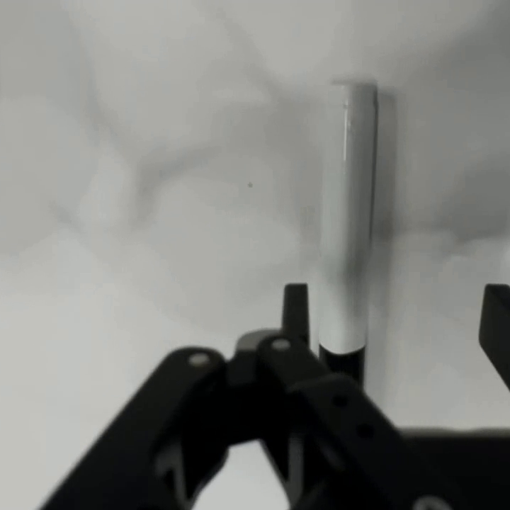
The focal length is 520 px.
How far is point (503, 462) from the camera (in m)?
0.089
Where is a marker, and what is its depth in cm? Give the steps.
Position in the image: (350, 151)
Edge pixels: (321, 231), (370, 233)
Span in the image = sqrt((370 - 321)**2 + (233 - 231)**2) = 49 px
Real span ~ 2.0 cm
Distance = focal length * real span / span in the image = 520 * 2.0 / 49 = 21.2 cm
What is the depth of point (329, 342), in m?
0.220
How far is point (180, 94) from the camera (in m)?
0.212
